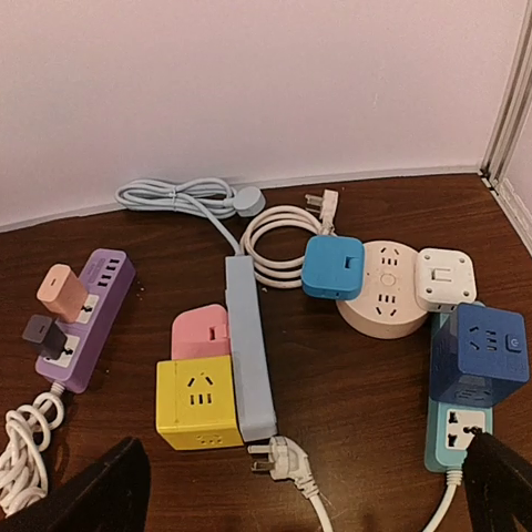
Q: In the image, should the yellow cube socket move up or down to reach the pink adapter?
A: Up.
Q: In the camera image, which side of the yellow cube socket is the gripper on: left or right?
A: Right.
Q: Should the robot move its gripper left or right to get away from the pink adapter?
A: Right.
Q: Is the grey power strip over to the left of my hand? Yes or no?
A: Yes.
